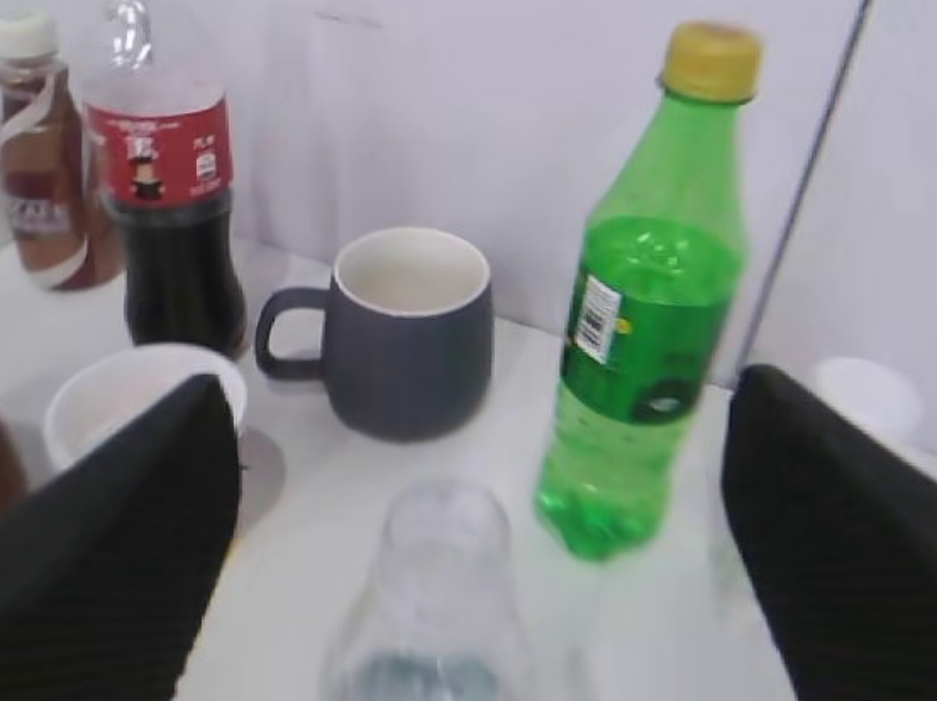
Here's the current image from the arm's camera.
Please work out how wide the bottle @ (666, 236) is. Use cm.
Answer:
roughly 5.4 cm
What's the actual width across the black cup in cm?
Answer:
roughly 11.9 cm
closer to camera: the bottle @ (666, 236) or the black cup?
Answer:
the bottle
